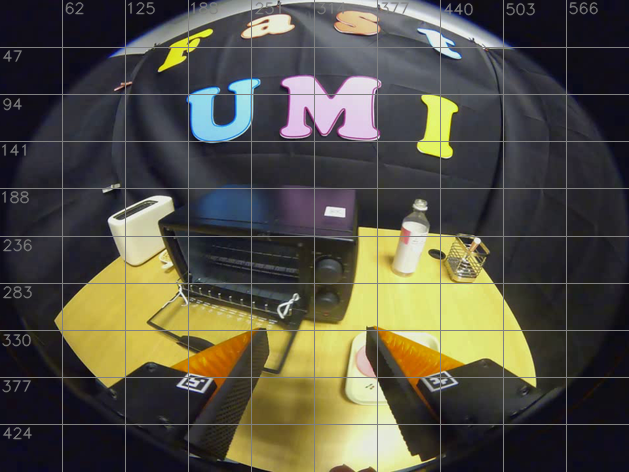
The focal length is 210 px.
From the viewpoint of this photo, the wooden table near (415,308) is 36.1 cm away.
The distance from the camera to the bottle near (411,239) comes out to 44.4 cm.
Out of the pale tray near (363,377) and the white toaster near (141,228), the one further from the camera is the white toaster.
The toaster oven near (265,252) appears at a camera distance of 43.9 cm.
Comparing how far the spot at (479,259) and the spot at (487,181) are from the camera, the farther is the spot at (487,181).
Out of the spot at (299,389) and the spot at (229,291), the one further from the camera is the spot at (229,291).
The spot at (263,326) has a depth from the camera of 33.2 cm.
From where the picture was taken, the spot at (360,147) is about 71.3 cm away.
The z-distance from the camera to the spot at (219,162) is 76.2 cm.
